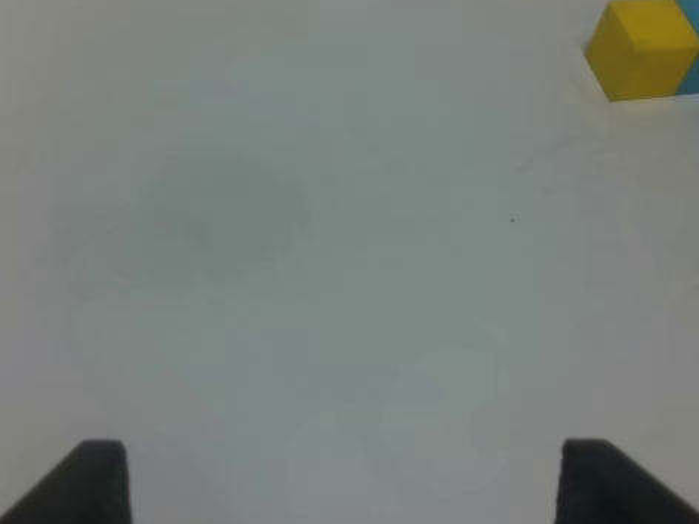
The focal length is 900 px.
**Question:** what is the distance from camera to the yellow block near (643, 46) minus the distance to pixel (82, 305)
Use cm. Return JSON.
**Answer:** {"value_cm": 7.9}

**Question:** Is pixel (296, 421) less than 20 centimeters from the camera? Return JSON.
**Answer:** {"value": false}

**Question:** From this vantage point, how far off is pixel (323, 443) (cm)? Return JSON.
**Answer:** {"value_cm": 36.2}

